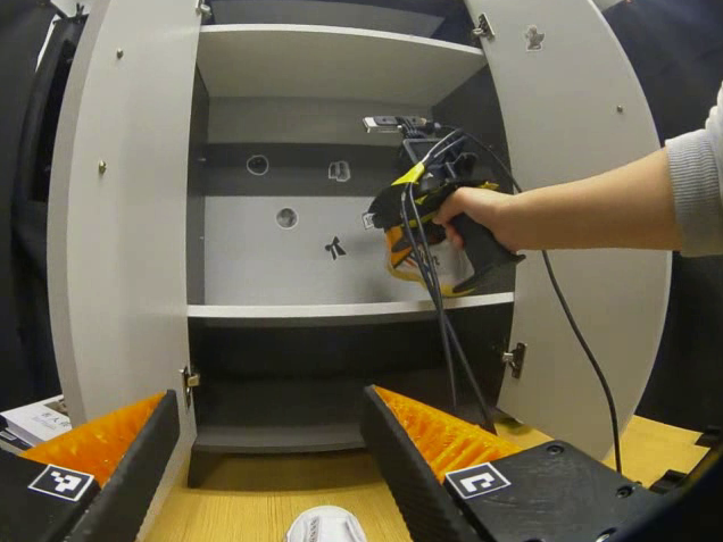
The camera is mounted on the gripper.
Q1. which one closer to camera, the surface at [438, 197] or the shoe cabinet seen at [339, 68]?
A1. surface at [438, 197]

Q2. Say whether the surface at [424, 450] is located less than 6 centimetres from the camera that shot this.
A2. no

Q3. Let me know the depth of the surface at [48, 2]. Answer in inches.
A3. 17.8

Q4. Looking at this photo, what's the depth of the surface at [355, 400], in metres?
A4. 0.540

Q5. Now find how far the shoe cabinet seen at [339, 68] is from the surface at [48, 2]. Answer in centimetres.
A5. 98.2

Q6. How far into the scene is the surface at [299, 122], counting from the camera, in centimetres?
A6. 63.3

